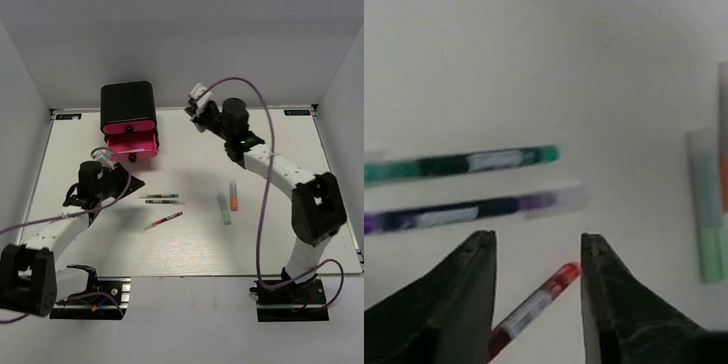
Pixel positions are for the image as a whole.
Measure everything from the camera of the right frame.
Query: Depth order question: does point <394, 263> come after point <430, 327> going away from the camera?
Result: yes
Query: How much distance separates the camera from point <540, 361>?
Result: approximately 12.2 inches
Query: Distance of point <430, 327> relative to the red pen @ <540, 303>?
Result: approximately 8.7 inches
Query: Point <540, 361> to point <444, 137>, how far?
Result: approximately 5.4 inches
